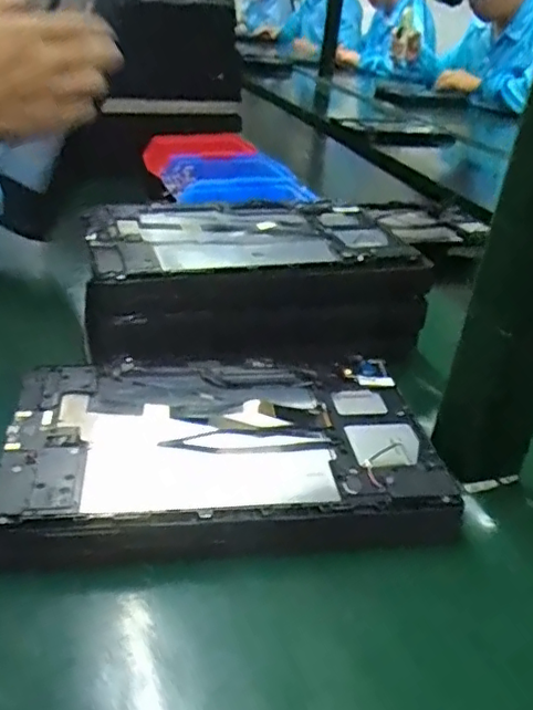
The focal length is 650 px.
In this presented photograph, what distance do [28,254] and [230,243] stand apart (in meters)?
0.23

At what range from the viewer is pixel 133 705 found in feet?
0.84

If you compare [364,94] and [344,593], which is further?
[364,94]

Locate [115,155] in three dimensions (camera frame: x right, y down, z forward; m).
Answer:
(-0.215, -0.285, 0.942)

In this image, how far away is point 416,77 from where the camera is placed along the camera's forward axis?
233.1 cm

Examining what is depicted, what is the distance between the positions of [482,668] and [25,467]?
238mm

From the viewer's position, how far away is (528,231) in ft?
1.09

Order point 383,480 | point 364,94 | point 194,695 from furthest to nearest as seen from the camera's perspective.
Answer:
1. point 364,94
2. point 383,480
3. point 194,695

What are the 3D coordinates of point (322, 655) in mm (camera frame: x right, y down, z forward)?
(24, 129, 278)

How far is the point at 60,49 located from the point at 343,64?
7.762 ft

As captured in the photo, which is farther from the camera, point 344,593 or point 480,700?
point 344,593

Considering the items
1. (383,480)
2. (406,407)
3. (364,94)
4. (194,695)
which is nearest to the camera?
(194,695)

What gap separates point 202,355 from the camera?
0.46 m

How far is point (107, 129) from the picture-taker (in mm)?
873

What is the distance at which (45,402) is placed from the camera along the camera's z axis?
0.39 meters

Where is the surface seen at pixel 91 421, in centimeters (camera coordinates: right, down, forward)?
(-10.3, 3.9, 38.4)

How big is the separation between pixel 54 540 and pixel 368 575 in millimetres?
151

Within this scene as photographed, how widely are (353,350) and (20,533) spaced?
0.877 feet

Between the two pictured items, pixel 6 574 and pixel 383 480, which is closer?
pixel 6 574

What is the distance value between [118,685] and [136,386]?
0.20m

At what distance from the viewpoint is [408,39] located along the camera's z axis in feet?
7.29

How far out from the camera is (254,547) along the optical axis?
320 millimetres

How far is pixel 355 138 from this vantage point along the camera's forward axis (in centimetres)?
145.0
